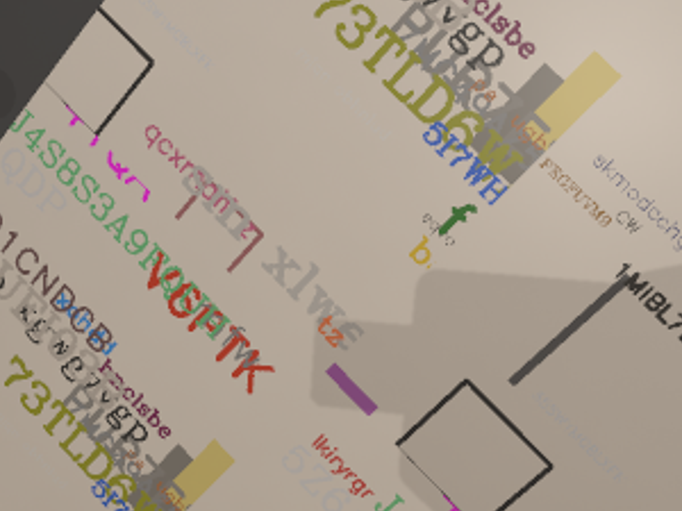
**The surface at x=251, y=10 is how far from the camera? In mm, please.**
Approx. 260 millimeters.

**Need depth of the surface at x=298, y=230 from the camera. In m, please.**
Approx. 0.27 meters.

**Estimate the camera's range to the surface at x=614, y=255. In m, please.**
Approx. 0.24 meters.

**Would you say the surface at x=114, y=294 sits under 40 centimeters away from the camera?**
Yes.

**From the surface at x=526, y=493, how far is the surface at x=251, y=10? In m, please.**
Approx. 0.14 meters.

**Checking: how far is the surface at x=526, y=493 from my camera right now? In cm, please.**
Approx. 26 centimeters.

